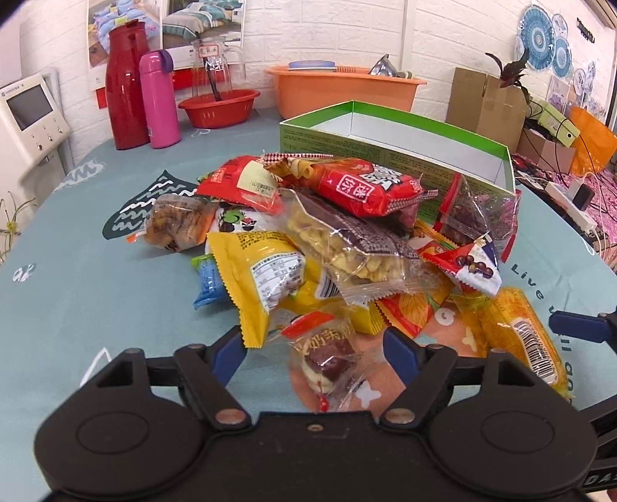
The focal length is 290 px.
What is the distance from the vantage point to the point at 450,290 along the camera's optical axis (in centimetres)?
20.2

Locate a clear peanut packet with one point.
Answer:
[347,247]

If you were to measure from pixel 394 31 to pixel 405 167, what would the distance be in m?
0.64

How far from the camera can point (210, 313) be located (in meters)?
0.20

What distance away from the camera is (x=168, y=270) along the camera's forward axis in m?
0.23

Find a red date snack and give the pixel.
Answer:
(328, 363)

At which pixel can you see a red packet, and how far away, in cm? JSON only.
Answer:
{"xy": [359, 185], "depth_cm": 17.4}

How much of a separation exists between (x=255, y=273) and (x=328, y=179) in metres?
0.08

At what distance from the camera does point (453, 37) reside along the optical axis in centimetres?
58.0

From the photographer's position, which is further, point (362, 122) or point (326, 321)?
point (362, 122)

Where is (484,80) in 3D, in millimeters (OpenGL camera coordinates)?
(464, 509, -566)

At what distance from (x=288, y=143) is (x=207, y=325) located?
0.23m

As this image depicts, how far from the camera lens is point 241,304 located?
148 millimetres

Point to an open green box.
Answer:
(405,151)

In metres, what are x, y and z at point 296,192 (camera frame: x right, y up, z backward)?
(-0.013, 0.050, -0.193)

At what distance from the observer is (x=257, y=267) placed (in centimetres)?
15.8

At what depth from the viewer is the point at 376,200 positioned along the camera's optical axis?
170mm

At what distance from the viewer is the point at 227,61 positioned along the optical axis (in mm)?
532

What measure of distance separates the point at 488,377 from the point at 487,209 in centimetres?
19.4

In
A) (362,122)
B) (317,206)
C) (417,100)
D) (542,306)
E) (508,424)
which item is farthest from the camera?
(417,100)

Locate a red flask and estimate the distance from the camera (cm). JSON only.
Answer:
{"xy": [125, 85], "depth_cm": 40.8}

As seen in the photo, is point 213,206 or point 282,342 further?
point 213,206
